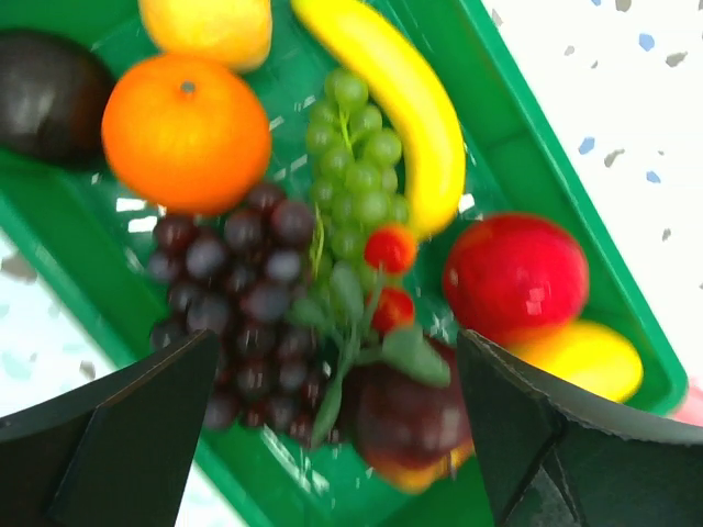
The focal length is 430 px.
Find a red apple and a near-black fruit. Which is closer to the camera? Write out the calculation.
Red apple: at (514, 276), depth ~ 21.3 cm
Near-black fruit: at (48, 94), depth ~ 18.4 cm
Comparison: 18.4 < 21.3
Closer to the camera: near-black fruit
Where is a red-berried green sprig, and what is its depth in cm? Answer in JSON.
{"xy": [387, 250], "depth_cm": 20.1}
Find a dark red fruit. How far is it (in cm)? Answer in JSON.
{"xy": [412, 411], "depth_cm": 19.5}
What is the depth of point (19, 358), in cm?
24.8
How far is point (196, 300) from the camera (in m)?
0.183
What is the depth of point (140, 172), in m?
0.185
